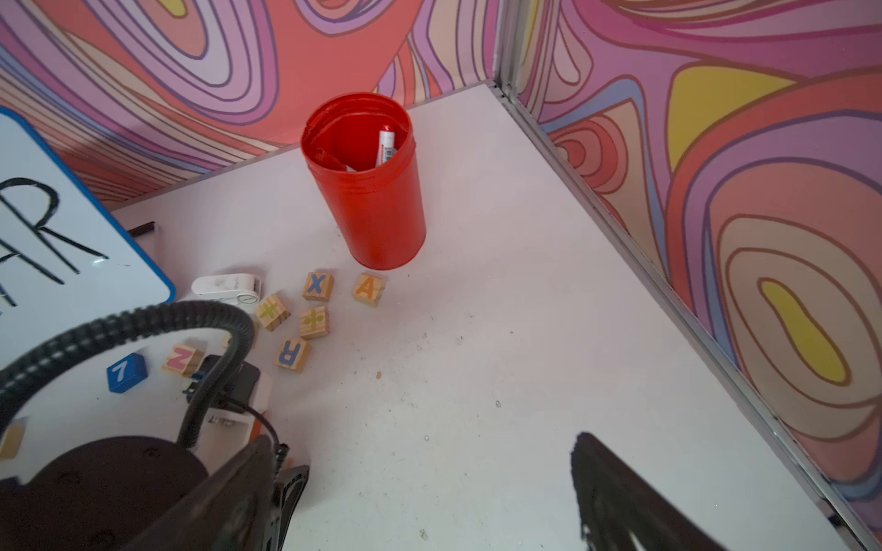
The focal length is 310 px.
(1) If this image were shown on a transparent display and viewed from its back, is the block at x=127, y=372 to the left or right of the red cup?
Solution: right
(2) Should I advise someone starting from the red cup to search to the right in the image for the block at x=127, y=372?
Solution: no
